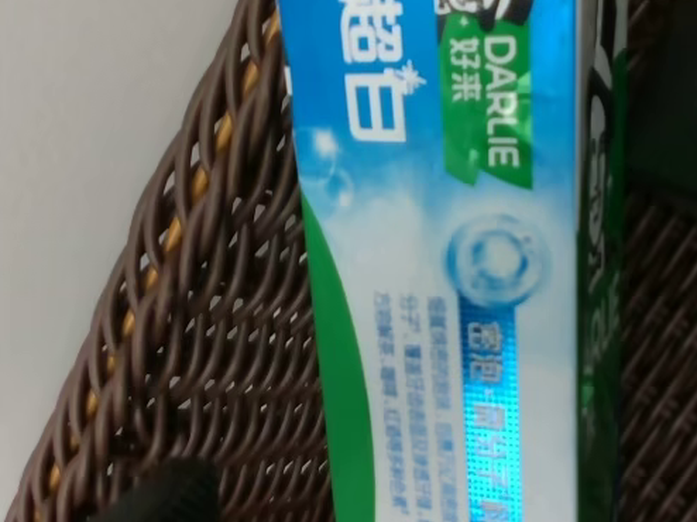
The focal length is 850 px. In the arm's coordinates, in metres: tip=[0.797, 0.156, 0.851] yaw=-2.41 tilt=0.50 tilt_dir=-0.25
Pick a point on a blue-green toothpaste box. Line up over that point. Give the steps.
Blue-green toothpaste box: at (452, 258)
Where the gripper would land: (495, 478)
Error right in the image ≈ -0.004 m
Error up in the image ≈ 0.033 m
Image right, in the arm's axes = (cos(yaw), sin(yaw)) = (cos(-2.41), sin(-2.41)) = (-0.744, -0.668)
Image up, in the arm's axes = (-sin(yaw), cos(yaw)) = (0.668, -0.744)
Move = error right × image right + error up × image up = -0.004 × (-0.744, -0.668) + 0.033 × (0.668, -0.744) = (0.025, -0.022) m
New position = tip + move = (0.797, 0.156) + (0.025, -0.022) = (0.822, 0.134) m
Length of the move = √(0.025² + (-0.022)²) = 0.033 m
Lined up before the move (within 0.02 m)? 0.033 ≥ 0.02, so no
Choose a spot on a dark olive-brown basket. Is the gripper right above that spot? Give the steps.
Dark olive-brown basket: at (184, 332)
Where the gripper would land: (495, 478)
Error right in the image ≈ -0.076 m
Error up in the image ≈ 0.020 m
Image right, in the arm's axes = (cos(yaw), sin(yaw)) = (cos(-2.41), sin(-2.41)) = (-0.744, -0.668)
Image up, in the arm's axes = (-sin(yaw), cos(yaw)) = (0.668, -0.744)
Move = error right × image right + error up × image up = -0.076 × (-0.744, -0.668) + 0.020 × (0.668, -0.744) = (0.070, 0.036) m
New position = tip + move = (0.797, 0.156) + (0.070, 0.036) = (0.867, 0.192) m
Length of the move = √(0.070² + 0.036²) = 0.079 m
Lined up (within 0.02 m)? 0.079 ≥ 0.02, so no
